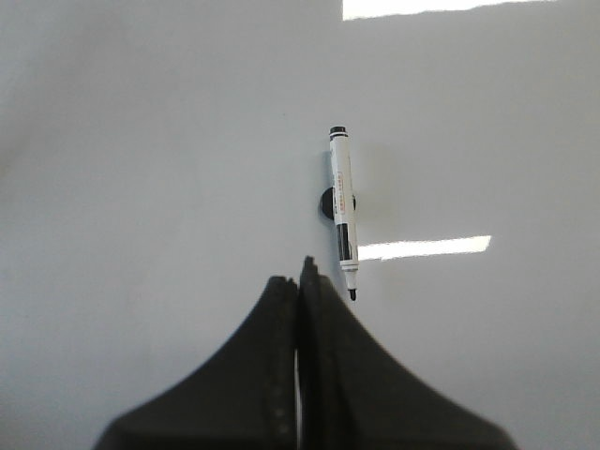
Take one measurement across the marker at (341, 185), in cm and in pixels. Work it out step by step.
Physical size: about 13.5 cm
Edges: (337, 126), (350, 297)
Size in the image = sqrt((350 - 337)^2 + (297 - 126)^2) = 171 px
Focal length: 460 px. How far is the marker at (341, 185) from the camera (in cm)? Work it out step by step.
Depth = focal length * physical size / size in the image = 460 * 13.5 / 171 = 36.3 cm
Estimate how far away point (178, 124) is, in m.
0.399
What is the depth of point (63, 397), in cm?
35.5
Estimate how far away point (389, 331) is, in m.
0.361
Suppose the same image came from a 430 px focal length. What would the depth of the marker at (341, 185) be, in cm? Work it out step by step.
Depth = focal length * physical size / size in the image = 430 * 13.5 / 171 = 33.9 cm
